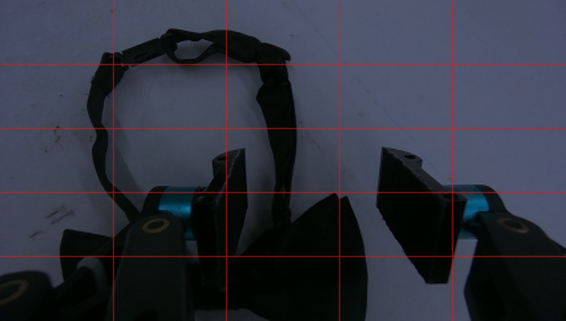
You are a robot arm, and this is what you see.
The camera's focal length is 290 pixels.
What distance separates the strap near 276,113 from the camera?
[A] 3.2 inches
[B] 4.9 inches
B
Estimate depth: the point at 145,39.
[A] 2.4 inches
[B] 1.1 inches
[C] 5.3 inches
C
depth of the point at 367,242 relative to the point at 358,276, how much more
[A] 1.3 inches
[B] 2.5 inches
A
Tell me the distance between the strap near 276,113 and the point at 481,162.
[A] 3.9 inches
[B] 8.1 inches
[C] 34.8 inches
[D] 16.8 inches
A
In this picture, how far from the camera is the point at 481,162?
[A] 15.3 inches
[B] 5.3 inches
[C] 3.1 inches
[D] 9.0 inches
B
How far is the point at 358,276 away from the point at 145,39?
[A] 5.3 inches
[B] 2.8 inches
A
